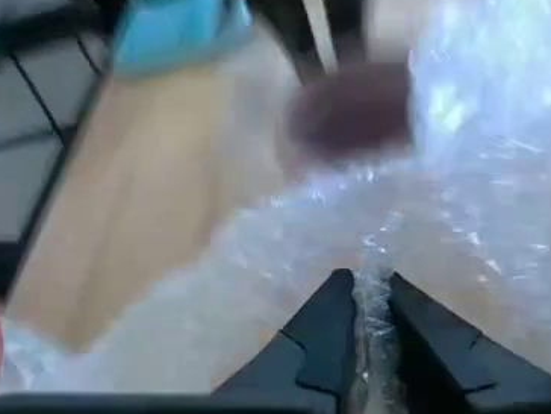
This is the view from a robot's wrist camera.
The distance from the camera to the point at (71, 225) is 359 millimetres.
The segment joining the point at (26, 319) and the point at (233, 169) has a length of 156 millimetres.
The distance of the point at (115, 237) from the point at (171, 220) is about 40 millimetres.
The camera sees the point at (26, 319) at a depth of 315 millimetres.
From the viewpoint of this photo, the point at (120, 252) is 325 millimetres away.
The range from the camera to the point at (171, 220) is 327 millimetres.
